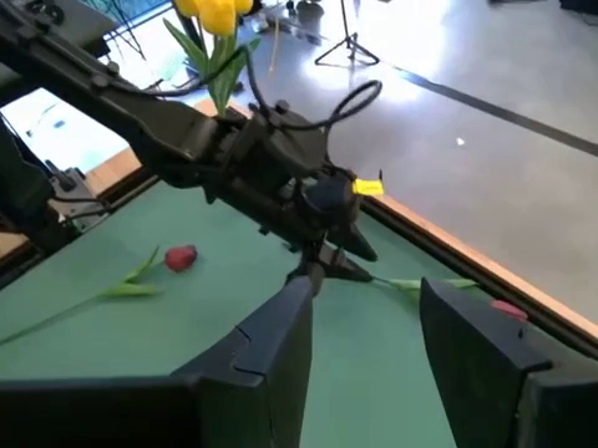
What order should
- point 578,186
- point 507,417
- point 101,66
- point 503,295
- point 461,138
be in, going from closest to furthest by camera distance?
point 507,417 < point 101,66 < point 503,295 < point 578,186 < point 461,138

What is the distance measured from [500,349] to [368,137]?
6.639 feet

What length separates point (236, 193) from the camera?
408mm

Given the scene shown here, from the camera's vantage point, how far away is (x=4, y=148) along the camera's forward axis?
52.7 cm

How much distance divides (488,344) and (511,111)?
2159 mm

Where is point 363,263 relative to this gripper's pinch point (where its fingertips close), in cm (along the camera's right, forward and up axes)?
(6.6, 43.0, -3.4)

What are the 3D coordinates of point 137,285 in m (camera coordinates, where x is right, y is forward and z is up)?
(-0.227, 0.596, -0.088)

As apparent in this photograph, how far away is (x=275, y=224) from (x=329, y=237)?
69mm

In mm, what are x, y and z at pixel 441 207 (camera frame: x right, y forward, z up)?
(595, 1632, 70)

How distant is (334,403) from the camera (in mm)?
439

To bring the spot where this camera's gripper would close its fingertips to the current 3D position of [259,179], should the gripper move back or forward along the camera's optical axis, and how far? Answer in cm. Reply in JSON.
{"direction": "forward", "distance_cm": 28.7}

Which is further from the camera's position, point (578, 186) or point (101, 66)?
point (578, 186)

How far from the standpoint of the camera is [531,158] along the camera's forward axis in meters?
1.675

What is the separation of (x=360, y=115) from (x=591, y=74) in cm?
119.6

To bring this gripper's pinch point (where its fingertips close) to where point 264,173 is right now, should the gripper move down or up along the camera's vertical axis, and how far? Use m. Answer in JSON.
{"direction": "up", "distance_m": 0.066}

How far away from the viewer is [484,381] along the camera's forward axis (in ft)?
0.225

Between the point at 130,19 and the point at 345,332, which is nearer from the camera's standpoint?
the point at 345,332

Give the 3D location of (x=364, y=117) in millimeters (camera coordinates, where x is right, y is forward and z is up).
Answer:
(350, 2115, 563)

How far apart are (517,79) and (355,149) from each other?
3.154ft

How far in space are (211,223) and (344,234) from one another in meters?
0.271

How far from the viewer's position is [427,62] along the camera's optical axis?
229.6 cm

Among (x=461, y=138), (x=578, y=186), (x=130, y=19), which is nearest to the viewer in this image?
(x=578, y=186)

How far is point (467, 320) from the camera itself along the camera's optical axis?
0.246 feet

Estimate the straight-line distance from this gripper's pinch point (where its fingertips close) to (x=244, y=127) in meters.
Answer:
0.295

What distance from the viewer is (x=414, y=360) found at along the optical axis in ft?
1.461

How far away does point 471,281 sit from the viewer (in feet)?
1.546

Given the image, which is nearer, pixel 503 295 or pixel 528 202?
pixel 503 295
